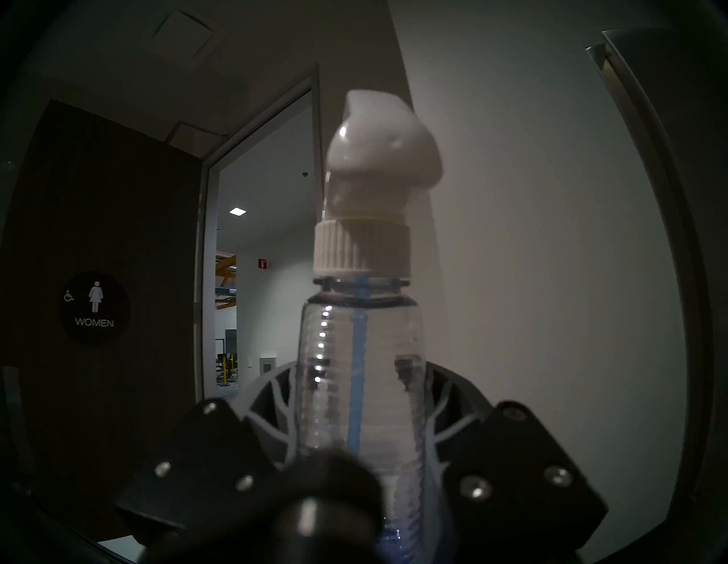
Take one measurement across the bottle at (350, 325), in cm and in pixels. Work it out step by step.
Real size ≈ 4.1 cm
Edge pixels: (301, 323), (421, 329)
Apparent size = sqrt((421 - 301)^2 + (329 - 323)^2) = 120 px
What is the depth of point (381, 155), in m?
0.071
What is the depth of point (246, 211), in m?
2.848
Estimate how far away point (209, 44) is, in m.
1.065
